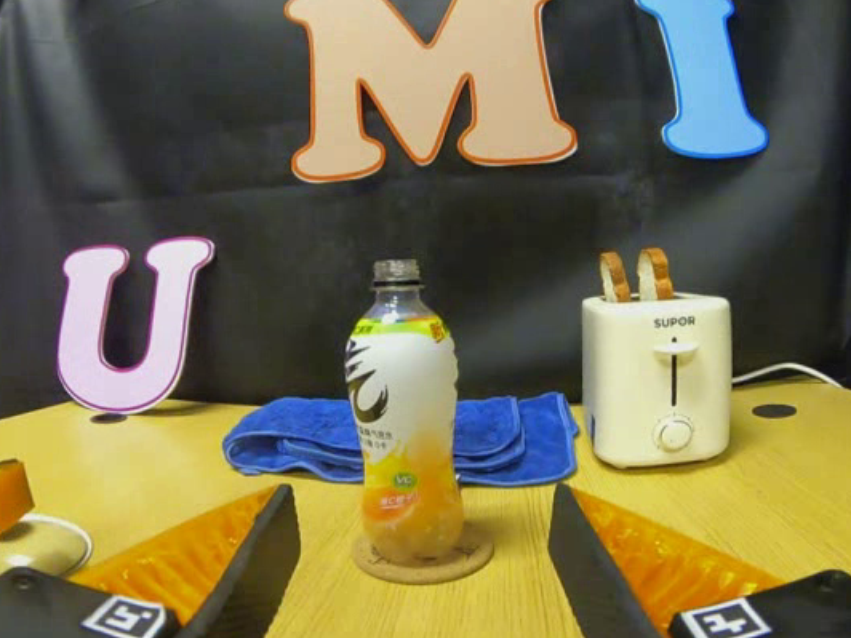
> The bottle near (397, 350): how wide? (in inches)
Approximately 2.2 inches
> For the log: distance between the coaster near (461, 562) and the bottle near (397, 350)? (in inches)
Approximately 6.7 inches
> what depth is the bottle near (397, 350) at
(in inches)
Approximately 10.5 inches
